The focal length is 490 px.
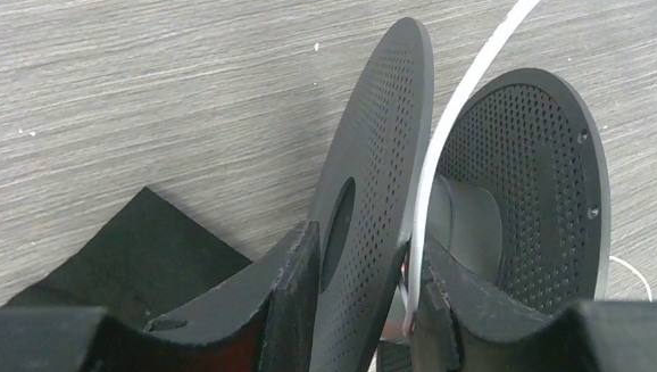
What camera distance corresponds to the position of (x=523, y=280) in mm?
179

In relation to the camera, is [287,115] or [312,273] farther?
[287,115]

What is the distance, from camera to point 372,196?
159 millimetres

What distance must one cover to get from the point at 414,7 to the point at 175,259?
25.1 centimetres

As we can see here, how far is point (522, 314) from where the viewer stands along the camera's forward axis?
0.254 feet

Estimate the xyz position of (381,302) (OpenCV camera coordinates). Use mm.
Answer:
(14, 30, 129)

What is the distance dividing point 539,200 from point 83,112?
268 mm

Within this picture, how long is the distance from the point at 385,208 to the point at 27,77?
26.6 cm

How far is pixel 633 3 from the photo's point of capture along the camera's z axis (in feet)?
1.390

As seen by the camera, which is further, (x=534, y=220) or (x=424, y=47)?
(x=534, y=220)

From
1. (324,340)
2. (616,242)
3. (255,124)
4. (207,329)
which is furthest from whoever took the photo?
(616,242)

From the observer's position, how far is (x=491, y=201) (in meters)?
0.210

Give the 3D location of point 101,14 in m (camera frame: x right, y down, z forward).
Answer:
(-0.145, -0.110, 0.324)

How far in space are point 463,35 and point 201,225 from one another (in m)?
0.242

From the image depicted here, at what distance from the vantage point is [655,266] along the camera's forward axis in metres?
0.375

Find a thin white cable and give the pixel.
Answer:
(430, 163)

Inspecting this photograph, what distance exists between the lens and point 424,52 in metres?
0.158

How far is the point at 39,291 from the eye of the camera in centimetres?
27.9
